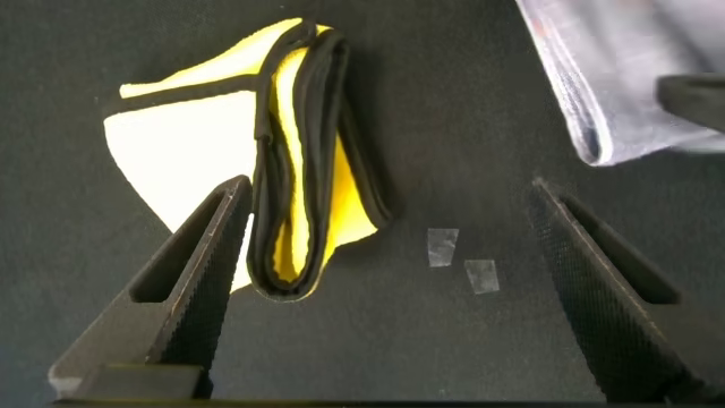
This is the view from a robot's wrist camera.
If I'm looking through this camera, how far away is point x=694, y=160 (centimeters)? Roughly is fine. Roughly 23 cm from the viewpoint.
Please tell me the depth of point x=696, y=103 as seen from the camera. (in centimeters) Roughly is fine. 15 cm or so.
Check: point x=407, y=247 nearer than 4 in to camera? nope
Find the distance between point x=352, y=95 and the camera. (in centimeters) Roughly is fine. About 24 cm from the camera.
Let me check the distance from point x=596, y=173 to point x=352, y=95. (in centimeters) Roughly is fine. Roughly 17 cm in a straight line.
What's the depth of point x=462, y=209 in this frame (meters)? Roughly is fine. It's roughly 0.25 m from the lens.
